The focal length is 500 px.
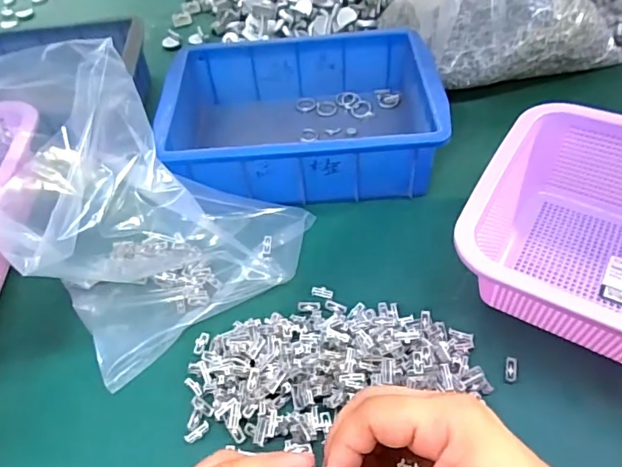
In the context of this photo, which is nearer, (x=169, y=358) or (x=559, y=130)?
(x=169, y=358)

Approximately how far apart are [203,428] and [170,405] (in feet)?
0.098

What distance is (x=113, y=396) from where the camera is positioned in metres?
0.338

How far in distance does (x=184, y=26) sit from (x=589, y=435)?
0.643 m

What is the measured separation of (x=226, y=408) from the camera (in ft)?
1.040

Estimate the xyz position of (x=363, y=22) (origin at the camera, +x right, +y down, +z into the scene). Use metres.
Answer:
(0.063, -0.250, 0.594)

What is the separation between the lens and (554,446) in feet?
1.021

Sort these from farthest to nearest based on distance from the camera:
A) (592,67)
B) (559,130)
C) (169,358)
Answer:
(592,67) > (559,130) > (169,358)

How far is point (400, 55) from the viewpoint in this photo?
0.511 m

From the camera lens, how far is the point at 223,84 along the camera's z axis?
1.750 ft

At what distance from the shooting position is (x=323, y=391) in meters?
0.324

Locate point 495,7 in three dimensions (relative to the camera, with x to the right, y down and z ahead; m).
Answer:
(0.177, -0.218, 0.485)

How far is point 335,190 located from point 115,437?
254 millimetres

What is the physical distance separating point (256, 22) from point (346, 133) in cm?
22.4

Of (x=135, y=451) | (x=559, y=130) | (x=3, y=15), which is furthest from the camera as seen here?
(x=3, y=15)

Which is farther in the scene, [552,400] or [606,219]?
[606,219]

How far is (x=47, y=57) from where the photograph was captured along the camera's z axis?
0.272 metres

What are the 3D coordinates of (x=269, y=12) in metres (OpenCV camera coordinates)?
(-0.051, -0.272, 0.616)

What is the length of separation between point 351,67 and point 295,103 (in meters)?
0.069

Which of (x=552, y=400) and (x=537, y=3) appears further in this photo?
(x=537, y=3)

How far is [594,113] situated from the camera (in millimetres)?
393

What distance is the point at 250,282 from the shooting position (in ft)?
1.264

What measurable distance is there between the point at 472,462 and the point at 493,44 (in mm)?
416
